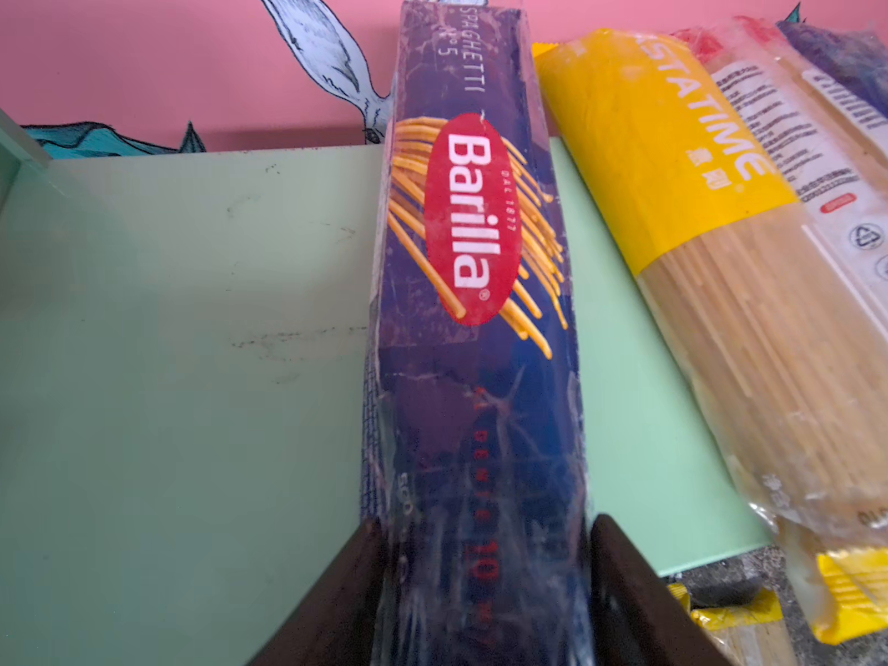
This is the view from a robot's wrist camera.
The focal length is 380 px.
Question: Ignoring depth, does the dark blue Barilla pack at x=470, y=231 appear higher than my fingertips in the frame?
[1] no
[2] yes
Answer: [2]

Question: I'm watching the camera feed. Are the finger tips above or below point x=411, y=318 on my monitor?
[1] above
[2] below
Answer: [2]

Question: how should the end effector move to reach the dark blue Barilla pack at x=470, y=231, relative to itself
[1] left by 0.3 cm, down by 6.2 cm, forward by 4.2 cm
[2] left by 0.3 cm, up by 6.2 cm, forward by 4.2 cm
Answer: [2]

